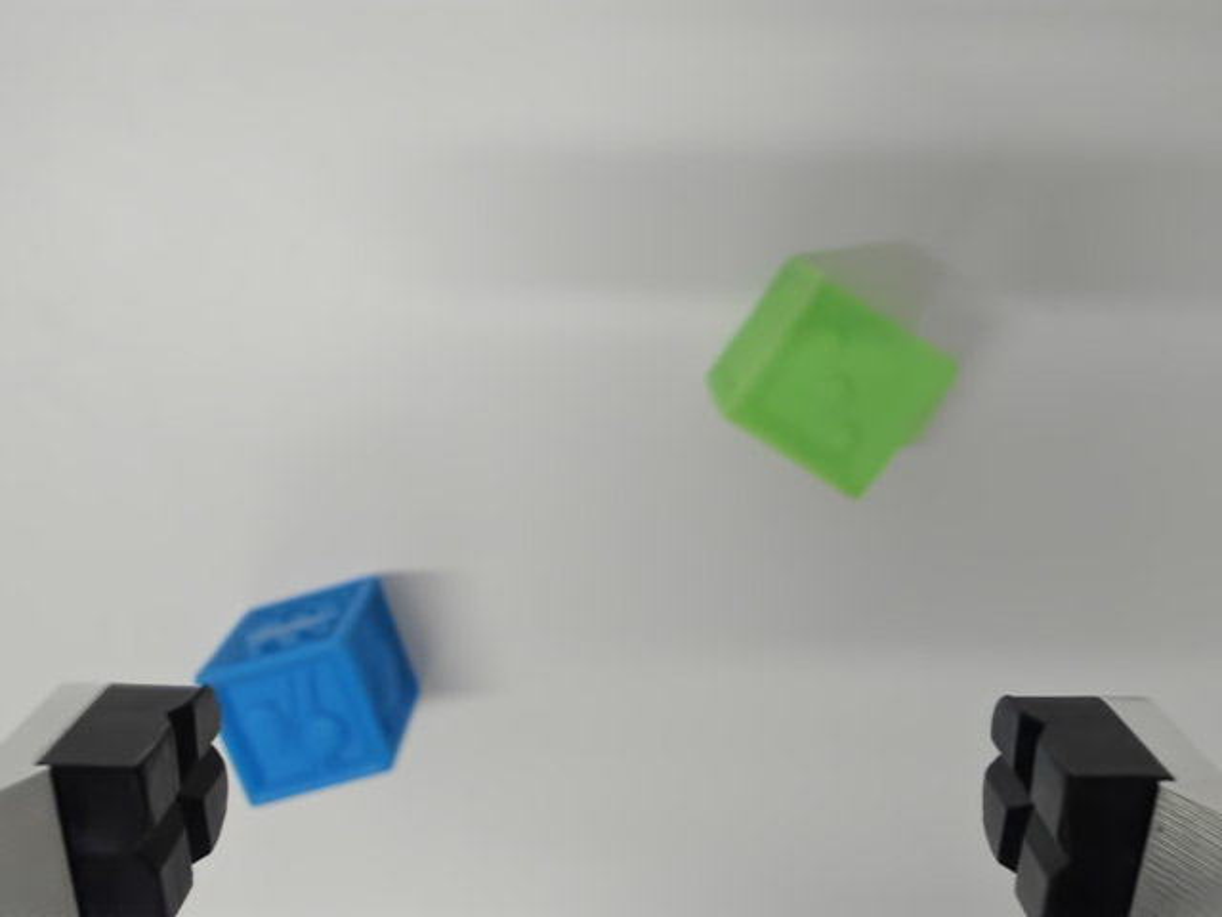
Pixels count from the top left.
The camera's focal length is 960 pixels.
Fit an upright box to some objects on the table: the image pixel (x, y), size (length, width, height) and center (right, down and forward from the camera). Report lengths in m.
- green block: [827, 381]; [0.059, 0.053, 0.055]; [0.071, -0.030, 0.329] m
- blue block: [316, 690]; [0.057, 0.056, 0.053]; [-0.108, 0.082, 0.364] m

